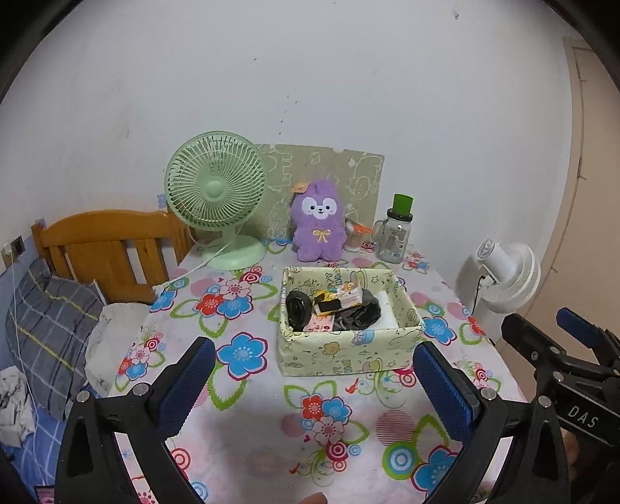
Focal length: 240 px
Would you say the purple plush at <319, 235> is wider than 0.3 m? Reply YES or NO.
NO.
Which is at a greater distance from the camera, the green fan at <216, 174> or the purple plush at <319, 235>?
The purple plush.
